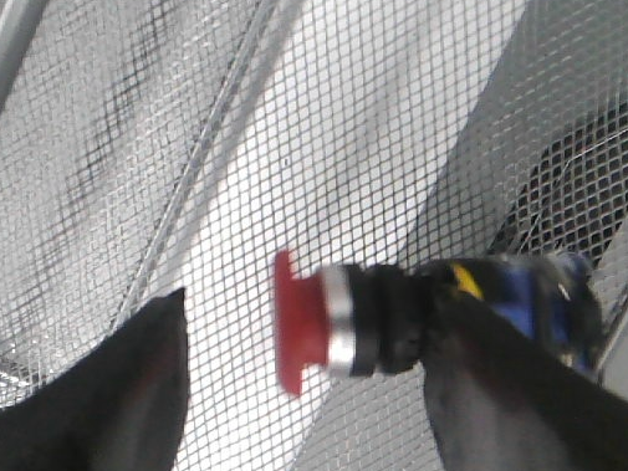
What's the 3D distance pixel (x=280, y=42) to the button at (x=381, y=320) in millimeters? Roughly is fine. Don't use digits.
One hundred sixty-three millimetres
Which of pixel (x=97, y=175) and the button at (x=381, y=320) is at the front, depth-wise?
The button at (x=381, y=320)
Does pixel (x=565, y=296) sit beyond the 200 millimetres mark from the camera?
No
